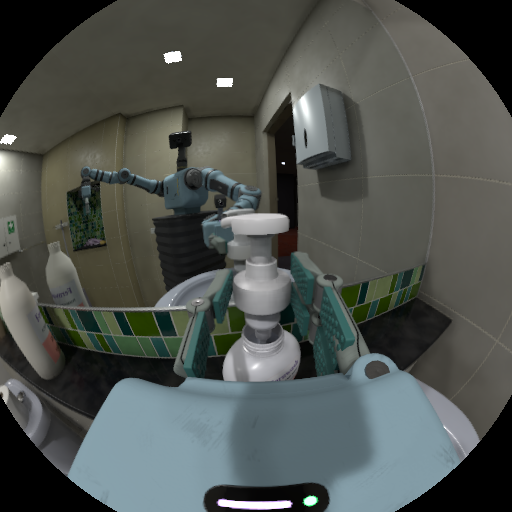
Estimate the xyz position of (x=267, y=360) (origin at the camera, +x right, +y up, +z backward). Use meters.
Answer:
(0.011, -0.095, -0.141)

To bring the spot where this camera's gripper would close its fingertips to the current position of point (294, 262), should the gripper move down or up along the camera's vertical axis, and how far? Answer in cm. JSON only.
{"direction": "up", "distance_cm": 2.0}

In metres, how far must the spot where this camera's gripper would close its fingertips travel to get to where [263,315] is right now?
0.02

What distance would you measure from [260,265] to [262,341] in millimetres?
83

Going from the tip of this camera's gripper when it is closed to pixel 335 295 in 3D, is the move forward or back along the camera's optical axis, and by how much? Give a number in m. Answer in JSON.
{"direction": "back", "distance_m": 0.055}

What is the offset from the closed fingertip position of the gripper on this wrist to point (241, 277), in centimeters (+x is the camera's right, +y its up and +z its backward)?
(-1.6, 0.8, -0.8)

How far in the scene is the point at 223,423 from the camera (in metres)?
0.02

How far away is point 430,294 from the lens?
281 mm

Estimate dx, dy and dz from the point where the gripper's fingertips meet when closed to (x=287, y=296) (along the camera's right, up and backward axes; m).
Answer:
(0.019, -0.006, -0.001)

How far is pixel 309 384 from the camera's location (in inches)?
1.36

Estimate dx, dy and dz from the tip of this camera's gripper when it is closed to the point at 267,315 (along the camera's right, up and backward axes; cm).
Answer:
(0.5, -2.3, -0.6)

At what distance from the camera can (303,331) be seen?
0.342ft

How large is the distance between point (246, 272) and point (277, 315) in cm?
4.6

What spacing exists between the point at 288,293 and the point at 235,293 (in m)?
0.04

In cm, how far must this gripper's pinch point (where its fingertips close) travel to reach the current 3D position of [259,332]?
5.0

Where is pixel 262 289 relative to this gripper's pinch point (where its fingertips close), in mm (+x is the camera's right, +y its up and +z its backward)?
(0, 1, 8)

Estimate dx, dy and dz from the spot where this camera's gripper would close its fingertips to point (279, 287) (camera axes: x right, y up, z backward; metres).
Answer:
(0.012, 0.002, 0.006)

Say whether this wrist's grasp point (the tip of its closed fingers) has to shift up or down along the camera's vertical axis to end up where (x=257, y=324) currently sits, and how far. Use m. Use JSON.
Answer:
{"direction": "down", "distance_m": 0.032}

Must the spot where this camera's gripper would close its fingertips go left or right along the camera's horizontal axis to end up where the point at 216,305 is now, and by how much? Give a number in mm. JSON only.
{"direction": "left", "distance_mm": 28}

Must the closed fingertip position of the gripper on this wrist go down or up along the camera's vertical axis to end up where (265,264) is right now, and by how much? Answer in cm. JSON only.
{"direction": "up", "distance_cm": 1.8}
